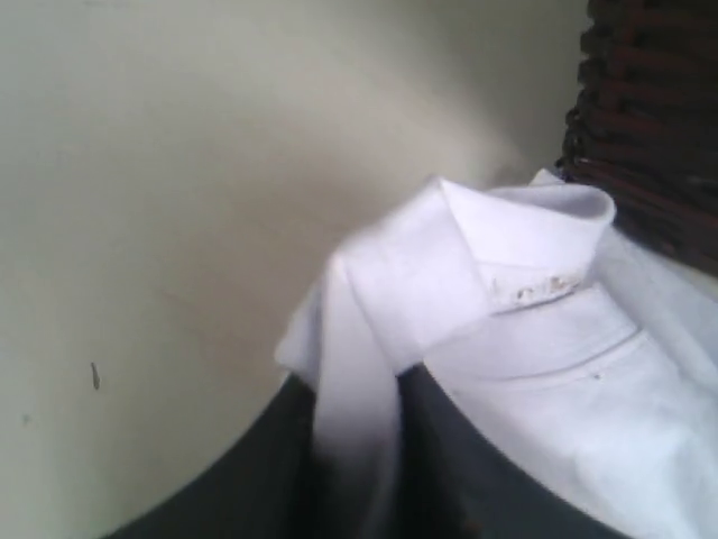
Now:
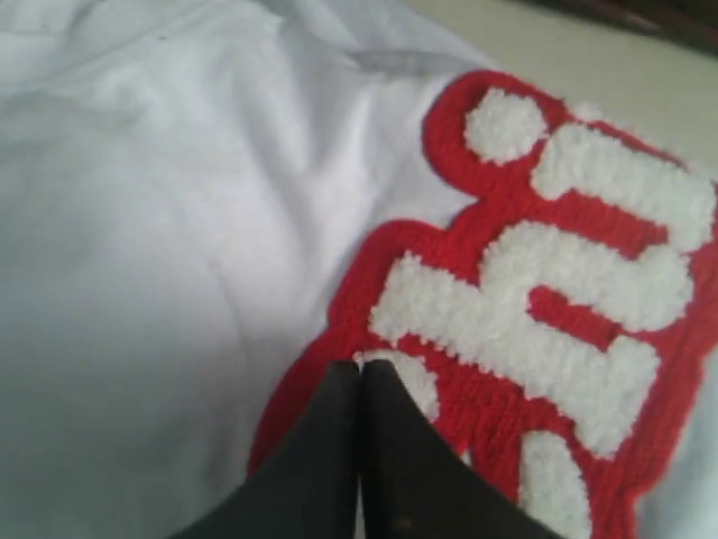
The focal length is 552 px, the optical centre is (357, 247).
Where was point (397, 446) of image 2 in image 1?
on the gripper
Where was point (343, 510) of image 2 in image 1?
on the gripper
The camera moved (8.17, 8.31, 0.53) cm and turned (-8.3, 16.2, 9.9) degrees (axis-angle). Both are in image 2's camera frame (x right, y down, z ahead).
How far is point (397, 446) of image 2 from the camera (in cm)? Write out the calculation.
In image 1: it moves with the camera, so can't triangulate
Depth by eye ≈ 8.2 cm
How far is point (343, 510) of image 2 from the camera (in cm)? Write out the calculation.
In image 1: it moves with the camera, so can't triangulate
Depth by eye ≈ 6.9 cm
